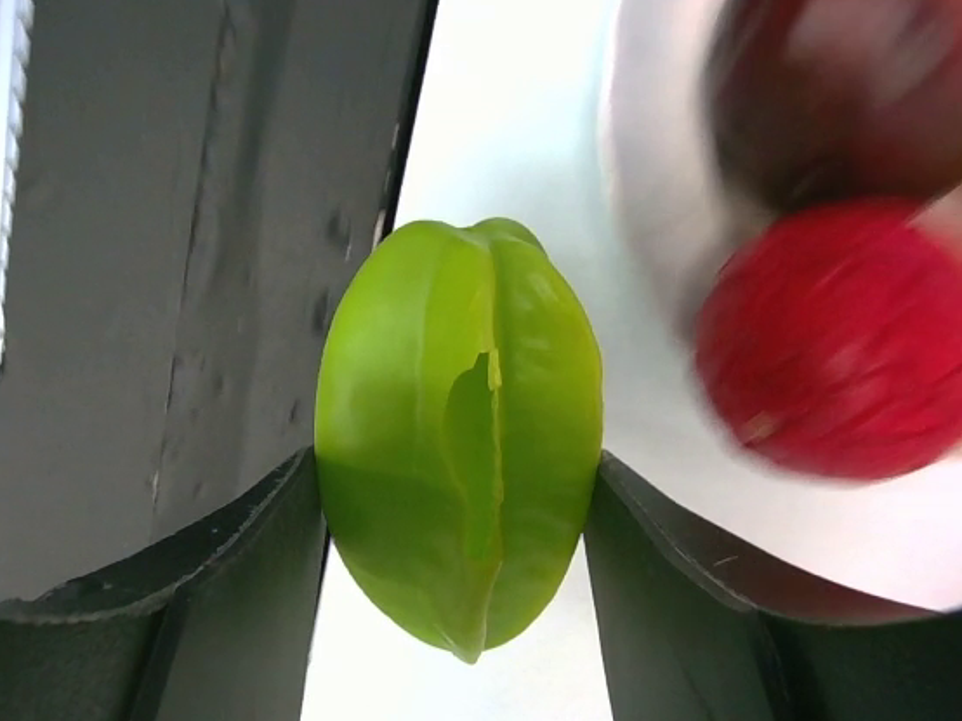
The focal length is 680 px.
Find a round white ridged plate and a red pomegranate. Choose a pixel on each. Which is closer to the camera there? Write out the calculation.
Round white ridged plate: at (922, 537), depth: about 24.7 cm
Red pomegranate: at (844, 332), depth: about 13.6 cm
Depths: 13.6 < 24.7
Closer to the camera: red pomegranate
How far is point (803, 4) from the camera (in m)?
0.144
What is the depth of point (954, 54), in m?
0.138
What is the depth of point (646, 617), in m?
0.096
